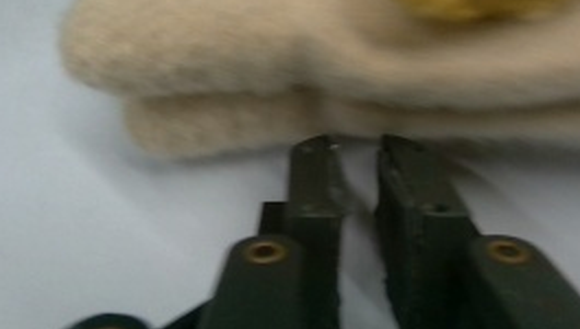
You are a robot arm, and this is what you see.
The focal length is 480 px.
[request] Of point column 95, row 134 and point column 329, row 12, which sits deeper in the scene? Answer in a sentence.
[reply] Between point column 95, row 134 and point column 329, row 12, the one lying at greater depth is point column 95, row 134.
[request] Range to point column 283, row 62? Answer in a sentence.
[reply] The z-distance from the camera to point column 283, row 62 is 110 mm.
[request] Point column 250, row 75 — depth? Tell me briefly.
[reply] Point column 250, row 75 is at a depth of 114 mm.
[request] Is the distance from the camera to point column 342, row 93 smaller than the distance from the camera to point column 165, row 183? (Y/N)
[reply] Y
[request] Estimate the distance that separates point column 250, row 75 and point column 465, row 115. Answer in a sentence.
[reply] Measured in 3D, the distance from point column 250, row 75 to point column 465, row 115 is 50 mm.
